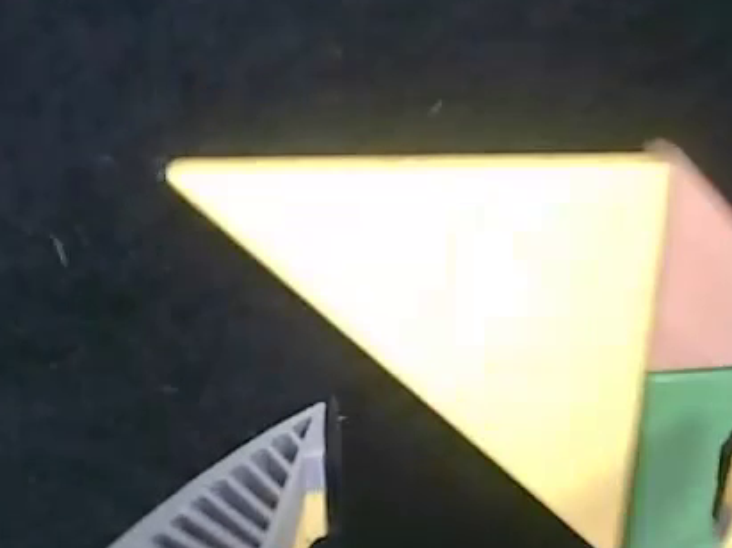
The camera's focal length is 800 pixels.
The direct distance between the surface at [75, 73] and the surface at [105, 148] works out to 0.5 in.
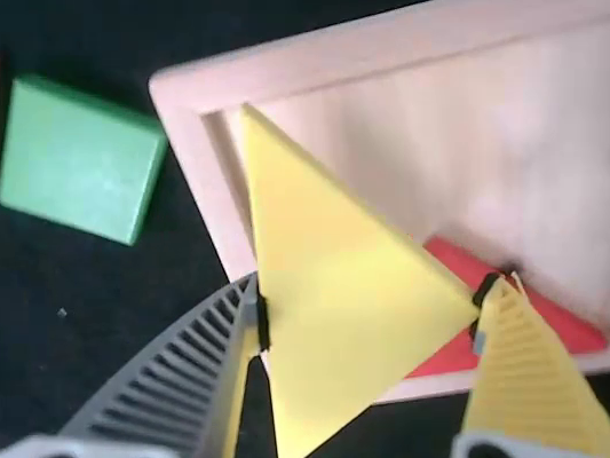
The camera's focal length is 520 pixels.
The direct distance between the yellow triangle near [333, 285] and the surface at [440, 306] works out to 1.0 in.
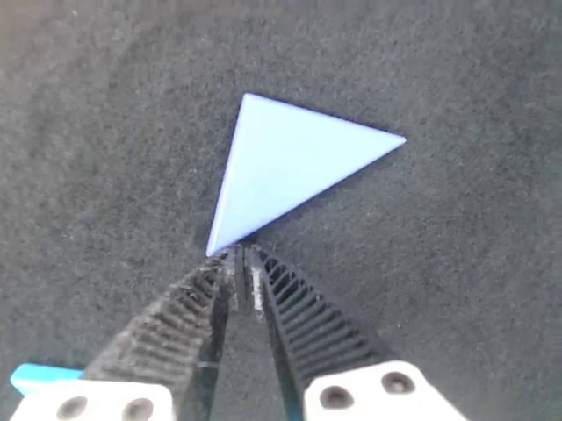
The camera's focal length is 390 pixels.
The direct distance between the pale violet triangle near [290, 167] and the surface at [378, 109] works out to 1.3 in.
